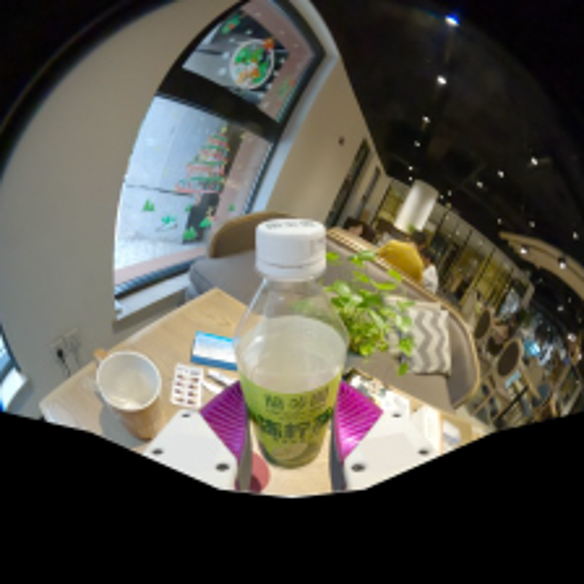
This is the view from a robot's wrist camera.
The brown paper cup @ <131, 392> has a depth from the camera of 0.8 ft.
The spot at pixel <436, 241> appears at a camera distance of 17.0 ft.
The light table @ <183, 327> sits 1.6 ft from the camera.
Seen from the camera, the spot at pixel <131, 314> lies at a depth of 2.9 ft.
